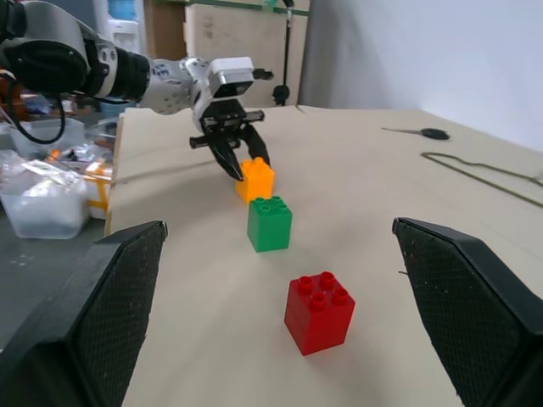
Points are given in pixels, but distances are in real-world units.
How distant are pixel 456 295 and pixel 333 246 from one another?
249 millimetres

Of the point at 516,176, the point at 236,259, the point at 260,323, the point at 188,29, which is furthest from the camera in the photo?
the point at 188,29

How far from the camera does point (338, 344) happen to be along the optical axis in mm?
218

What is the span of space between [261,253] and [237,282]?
4.6cm

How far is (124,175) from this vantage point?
41.3 centimetres

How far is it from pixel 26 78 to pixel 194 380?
11.89 inches

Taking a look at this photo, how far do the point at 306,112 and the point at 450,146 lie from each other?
0.314 meters

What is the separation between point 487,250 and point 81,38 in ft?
1.259

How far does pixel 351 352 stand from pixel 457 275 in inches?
6.49

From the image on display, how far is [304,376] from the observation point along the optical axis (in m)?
0.197

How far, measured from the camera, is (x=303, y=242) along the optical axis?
321 mm

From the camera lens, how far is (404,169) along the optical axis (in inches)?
20.31

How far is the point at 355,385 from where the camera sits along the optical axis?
19.5 cm

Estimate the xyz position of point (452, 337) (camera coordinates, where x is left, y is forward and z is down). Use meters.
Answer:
(-0.041, 0.073, 0.030)

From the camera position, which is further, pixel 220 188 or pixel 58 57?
pixel 220 188

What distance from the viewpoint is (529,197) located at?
0.455 m

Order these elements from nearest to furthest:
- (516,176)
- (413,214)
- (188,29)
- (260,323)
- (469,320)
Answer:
(469,320), (260,323), (413,214), (516,176), (188,29)

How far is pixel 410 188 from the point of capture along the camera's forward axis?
45.2 centimetres

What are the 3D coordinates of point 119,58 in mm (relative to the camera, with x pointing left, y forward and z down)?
(158, 361, -157)

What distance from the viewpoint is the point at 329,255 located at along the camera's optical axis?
0.306 metres

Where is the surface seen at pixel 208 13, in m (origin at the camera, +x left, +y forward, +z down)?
(0.188, 1.100, -0.628)

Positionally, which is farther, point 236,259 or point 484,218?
point 484,218

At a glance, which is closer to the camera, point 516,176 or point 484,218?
point 484,218
